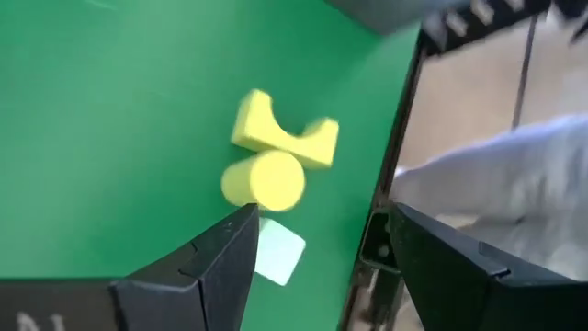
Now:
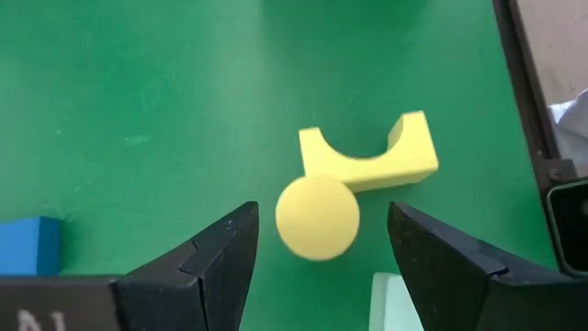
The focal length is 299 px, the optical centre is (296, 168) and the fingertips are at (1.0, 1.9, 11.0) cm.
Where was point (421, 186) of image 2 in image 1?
[311, 173]
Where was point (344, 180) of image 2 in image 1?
[269, 142]
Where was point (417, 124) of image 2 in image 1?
[331, 131]
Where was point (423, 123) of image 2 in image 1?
[335, 132]
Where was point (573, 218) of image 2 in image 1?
[376, 232]
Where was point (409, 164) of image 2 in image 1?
[314, 153]
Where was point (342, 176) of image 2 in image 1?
[269, 138]
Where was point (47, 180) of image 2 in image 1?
out of view
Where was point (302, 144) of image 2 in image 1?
[254, 100]
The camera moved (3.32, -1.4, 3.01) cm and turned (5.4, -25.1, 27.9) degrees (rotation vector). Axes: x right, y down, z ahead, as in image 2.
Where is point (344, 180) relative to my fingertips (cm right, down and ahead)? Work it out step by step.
Match in image 1: (269, 142)
Lens distortion: small
Corrected for the turn = (269, 142) rotated by (-5.4, 25.1, -27.9) degrees = (396, 153)
Shift in x = 396 - 344 = 52 px
Pixels from centre = 396 - 296 = 100 px
Depth = (focal length * move right - pixels from centre * move ahead) / shift = (299 * 3.32 - 100 * 3.01) / 52 = (992.68 - 301) / 52 = 691.68 / 52 = 13.3 cm
Right of the camera = (x - centre x) * depth / focal length = (344 - 296) * 13.3 / 299 = 2.1 cm
Down from the camera = (y - centre y) * depth / focal length = (180 - 168) * 13.3 / 299 = 0.5 cm
From the fingertips = (right, down, depth) - fingertips = (2.1, 0.5, 13.3) - (1.0, 1.9, 11.0) = (1.1, -1.4, 2.3) cm
If I closed now, would that point be between the fingertips? no
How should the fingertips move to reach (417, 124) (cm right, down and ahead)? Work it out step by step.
Match in image 1: (331, 131)
Lens distortion: small
Corrected for the turn = (331, 131) rotated by (-5.4, 25.1, -27.9) degrees = (455, 107)
Shift in x = 455 - 417 = 38 px
Pixels from centre = 455 - 296 = 159 px
Depth = (focal length * move right - pixels from centre * move ahead) / shift = (299 * 3.32 - 159 * 3.01) / 38 = (992.68 - 478.59) / 38 = 514.09 / 38 = 13.5 cm
Right of the camera = (x - centre x) * depth / focal length = (417 - 296) * 13.5 / 299 = 5.5 cm
Down from the camera = (y - centre y) * depth / focal length = (124 - 168) * 13.5 / 299 = -2.0 cm
From the fingertips = (right, down, depth) - fingertips = (5.5, -2.0, 13.5) - (1.0, 1.9, 11.0) = (4.5, -3.9, 2.5) cm
If I closed now, would that point be between the fingertips? no
